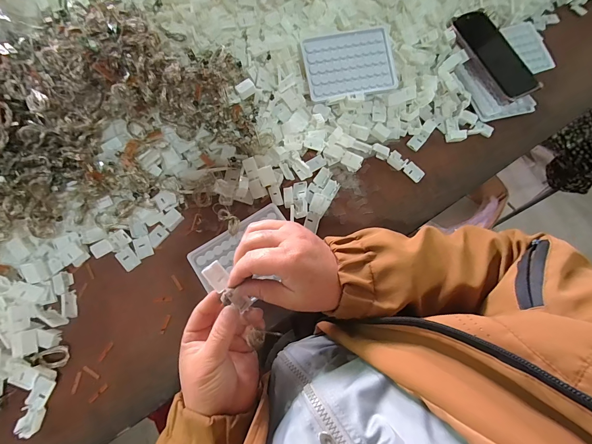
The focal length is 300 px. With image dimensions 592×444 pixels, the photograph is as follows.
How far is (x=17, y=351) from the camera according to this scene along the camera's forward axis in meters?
0.323

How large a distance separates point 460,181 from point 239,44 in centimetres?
39.4

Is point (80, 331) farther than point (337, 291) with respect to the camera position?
Yes

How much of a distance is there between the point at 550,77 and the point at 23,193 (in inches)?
30.72

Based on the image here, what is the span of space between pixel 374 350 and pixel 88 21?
458 mm

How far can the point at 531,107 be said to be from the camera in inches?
18.79

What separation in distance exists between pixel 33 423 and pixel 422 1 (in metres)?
0.746

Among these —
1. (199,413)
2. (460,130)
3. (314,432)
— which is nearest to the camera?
(314,432)

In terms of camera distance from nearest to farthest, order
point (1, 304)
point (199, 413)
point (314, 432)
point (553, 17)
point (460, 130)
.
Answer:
point (314, 432), point (199, 413), point (1, 304), point (460, 130), point (553, 17)

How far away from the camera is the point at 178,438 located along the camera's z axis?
257 mm

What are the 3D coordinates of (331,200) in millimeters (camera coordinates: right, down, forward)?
(49, -30, 417)

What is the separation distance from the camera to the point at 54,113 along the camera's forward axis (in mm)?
344

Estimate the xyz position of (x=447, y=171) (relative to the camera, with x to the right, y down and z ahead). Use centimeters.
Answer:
(22.3, -7.4, 44.1)

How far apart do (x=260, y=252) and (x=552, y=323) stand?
207 mm

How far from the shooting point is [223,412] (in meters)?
0.262

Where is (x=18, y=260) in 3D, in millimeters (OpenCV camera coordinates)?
(-329, 45, 357)

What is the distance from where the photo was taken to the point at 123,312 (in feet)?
1.194

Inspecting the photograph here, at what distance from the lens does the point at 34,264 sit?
1.142 ft

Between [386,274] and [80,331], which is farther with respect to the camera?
[80,331]

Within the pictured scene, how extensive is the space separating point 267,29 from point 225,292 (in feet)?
1.338

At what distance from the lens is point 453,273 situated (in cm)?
28.3

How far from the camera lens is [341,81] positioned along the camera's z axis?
43.8 centimetres
